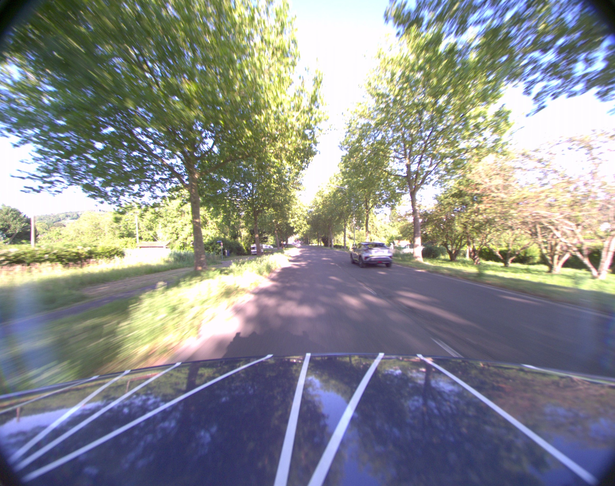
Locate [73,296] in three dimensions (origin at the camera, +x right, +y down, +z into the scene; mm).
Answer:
(-11735, 2548, 10789)

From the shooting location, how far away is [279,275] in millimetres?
11634

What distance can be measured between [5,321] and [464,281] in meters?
17.1

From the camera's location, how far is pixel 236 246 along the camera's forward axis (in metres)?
45.4

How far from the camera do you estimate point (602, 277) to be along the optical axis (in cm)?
1329

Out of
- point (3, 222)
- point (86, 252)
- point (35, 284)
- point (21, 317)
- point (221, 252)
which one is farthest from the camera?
point (3, 222)

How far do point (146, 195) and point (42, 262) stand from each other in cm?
1090

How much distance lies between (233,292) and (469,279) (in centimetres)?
854

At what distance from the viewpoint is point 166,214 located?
35.2m

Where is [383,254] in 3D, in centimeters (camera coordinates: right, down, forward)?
(375, 44, 1089)

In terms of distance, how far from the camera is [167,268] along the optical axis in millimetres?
22791

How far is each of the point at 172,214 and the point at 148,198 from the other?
2456cm

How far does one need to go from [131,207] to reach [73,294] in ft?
19.4

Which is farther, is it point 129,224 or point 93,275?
point 129,224

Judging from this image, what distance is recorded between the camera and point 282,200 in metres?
20.7

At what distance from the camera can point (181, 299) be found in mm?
5953

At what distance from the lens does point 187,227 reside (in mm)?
36310

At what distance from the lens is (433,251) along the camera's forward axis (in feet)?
105

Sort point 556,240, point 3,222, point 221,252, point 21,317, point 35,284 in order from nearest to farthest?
point 21,317 → point 35,284 → point 556,240 → point 221,252 → point 3,222

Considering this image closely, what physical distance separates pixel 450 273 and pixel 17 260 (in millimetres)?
28085

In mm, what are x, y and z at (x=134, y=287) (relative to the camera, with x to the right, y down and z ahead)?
(-11547, 2769, 14310)

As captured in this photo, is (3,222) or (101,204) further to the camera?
(3,222)

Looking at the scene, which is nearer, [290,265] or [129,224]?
[290,265]
